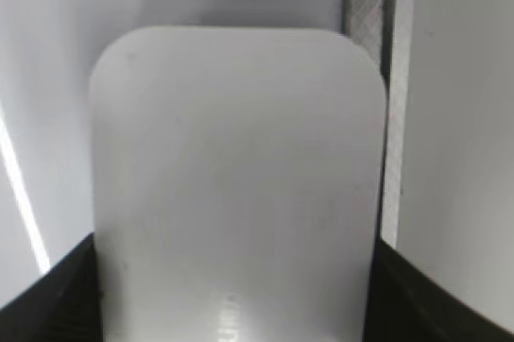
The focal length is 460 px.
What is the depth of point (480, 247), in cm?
17.1
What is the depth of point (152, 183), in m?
0.097
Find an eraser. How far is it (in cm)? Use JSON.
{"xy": [231, 172], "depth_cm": 9.7}
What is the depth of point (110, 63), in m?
0.092
